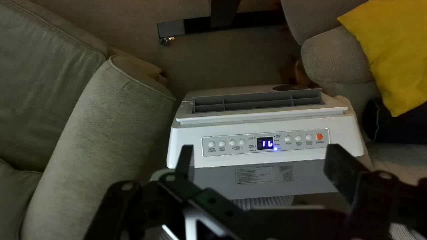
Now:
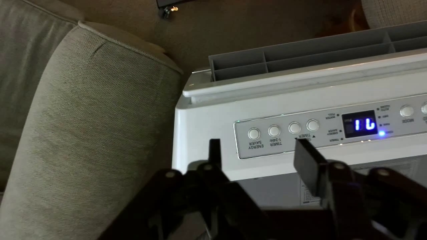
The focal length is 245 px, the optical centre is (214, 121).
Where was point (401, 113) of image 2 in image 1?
[285, 139]
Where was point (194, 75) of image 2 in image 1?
[183, 104]
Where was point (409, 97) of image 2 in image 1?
[289, 131]
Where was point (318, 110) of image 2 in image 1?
[245, 134]
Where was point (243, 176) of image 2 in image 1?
[204, 165]
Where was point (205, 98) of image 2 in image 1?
[187, 123]
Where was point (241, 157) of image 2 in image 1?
[204, 155]
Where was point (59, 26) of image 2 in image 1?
[88, 54]
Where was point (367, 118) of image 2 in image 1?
[269, 140]
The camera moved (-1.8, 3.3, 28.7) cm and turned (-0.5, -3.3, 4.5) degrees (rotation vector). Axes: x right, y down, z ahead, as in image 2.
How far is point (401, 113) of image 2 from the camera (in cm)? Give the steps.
Same point in image 1: (285, 139)
Lens distortion: small
Without the rotation = (285, 139) rotated by (0.5, 3.3, -4.5) degrees = (302, 131)
Shift in x = 302 - 401 = -99 px
Pixels from centre = 302 - 214 = 88 px
Depth = (focal length * move right - pixels from centre * move ahead) / shift = (245 * (-1.8) - 88 * 28.7) / (-99) = (-441 - 2525.6) / (-99) = -2966.6 / (-99) = 30.0 cm
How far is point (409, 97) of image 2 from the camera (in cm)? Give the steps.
Same point in image 1: (289, 131)
Lens distortion: small
Without the rotation = (289, 131) rotated by (0.5, 3.3, -4.5) degrees = (305, 122)
Shift in x = 305 - 409 = -104 px
Pixels from centre = 305 - 214 = 91 px
Depth = (focal length * move right - pixels from centre * move ahead) / shift = (245 * (-1.8) - 91 * 28.7) / (-104) = (-441 - 2611.7) / (-104) = -3052.7 / (-104) = 29.4 cm
